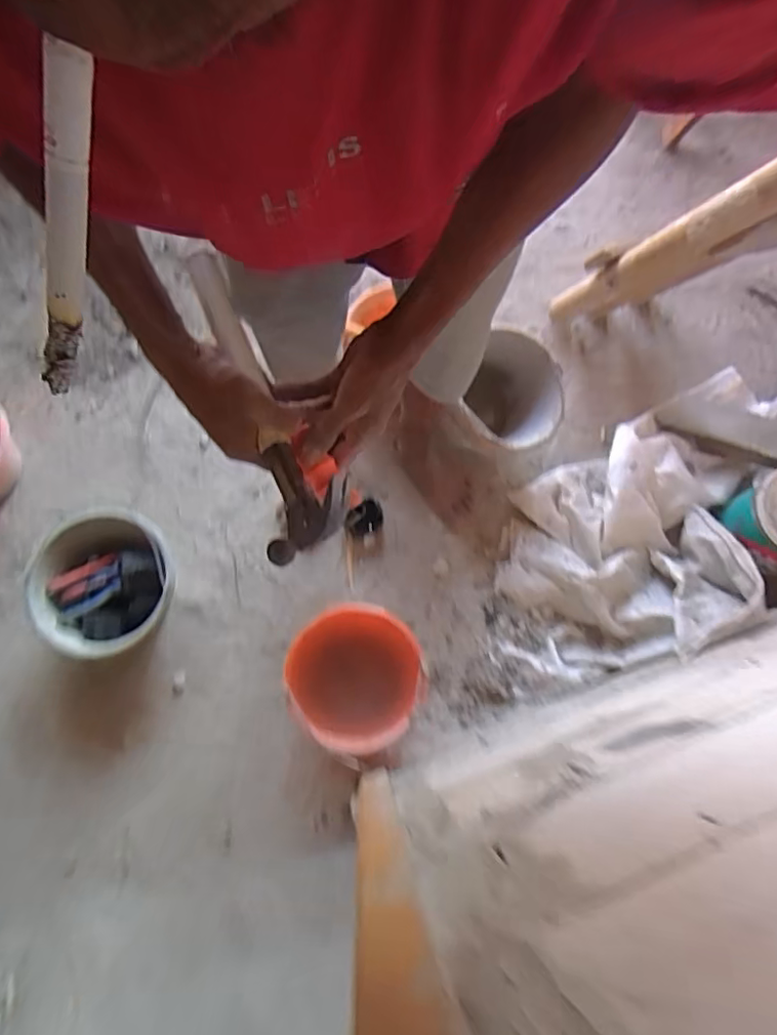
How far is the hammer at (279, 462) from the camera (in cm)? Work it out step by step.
Edge pixels: (201, 251), (289, 564)
Real size across the view: about 29.2 cm
Size in the image = sqrt((289 - 201)^2 + (564 - 251)^2) = 325 px
Focal length: about 590 px
Distance from the camera = focal length * real size / size in the image = 590 * 29.2 / 325 = 53.0 cm
